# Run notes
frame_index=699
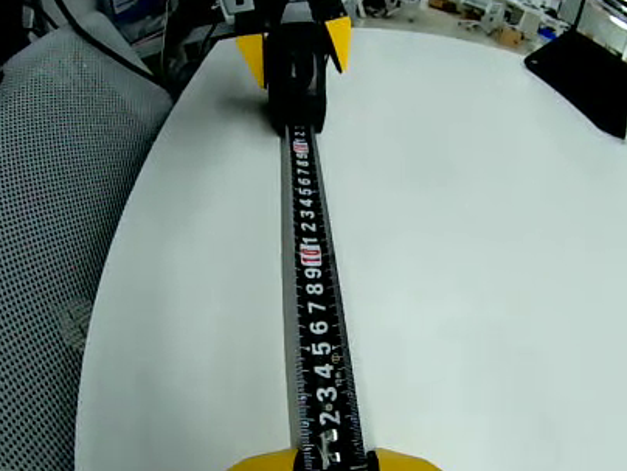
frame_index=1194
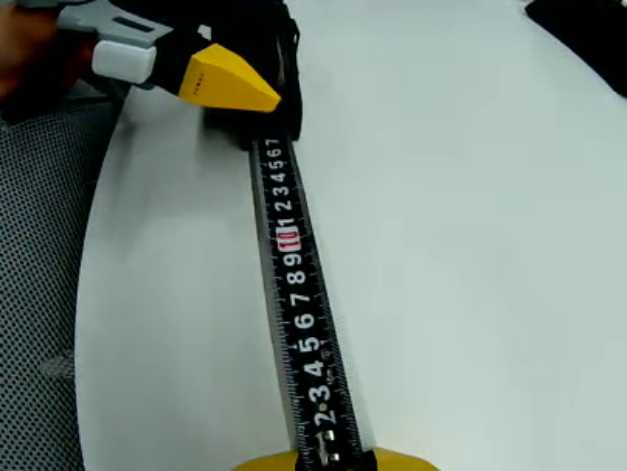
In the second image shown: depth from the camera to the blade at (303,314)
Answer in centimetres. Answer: approximately 12.5 cm
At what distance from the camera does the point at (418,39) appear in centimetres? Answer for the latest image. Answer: approximately 26.8 cm
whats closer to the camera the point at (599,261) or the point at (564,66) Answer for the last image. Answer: the point at (599,261)
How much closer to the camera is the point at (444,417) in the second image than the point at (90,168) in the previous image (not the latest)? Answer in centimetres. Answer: 10.9 cm
